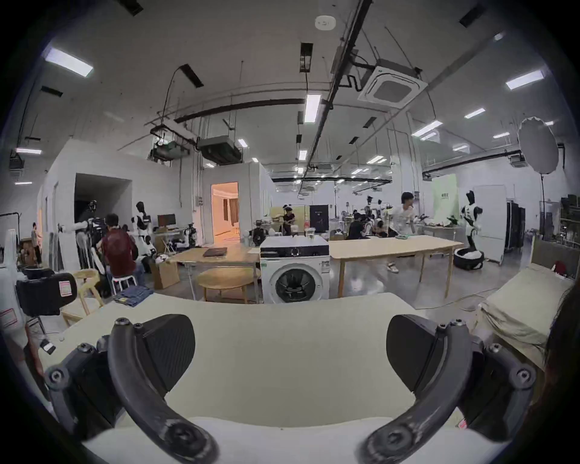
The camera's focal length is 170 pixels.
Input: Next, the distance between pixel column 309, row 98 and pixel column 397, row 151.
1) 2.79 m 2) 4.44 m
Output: 2)
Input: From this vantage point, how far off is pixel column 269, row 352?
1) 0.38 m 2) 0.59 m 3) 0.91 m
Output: 2)
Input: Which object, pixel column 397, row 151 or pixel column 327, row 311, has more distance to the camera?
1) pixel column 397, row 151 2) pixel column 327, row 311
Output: 1)
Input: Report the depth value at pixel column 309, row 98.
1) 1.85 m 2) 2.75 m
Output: 2)
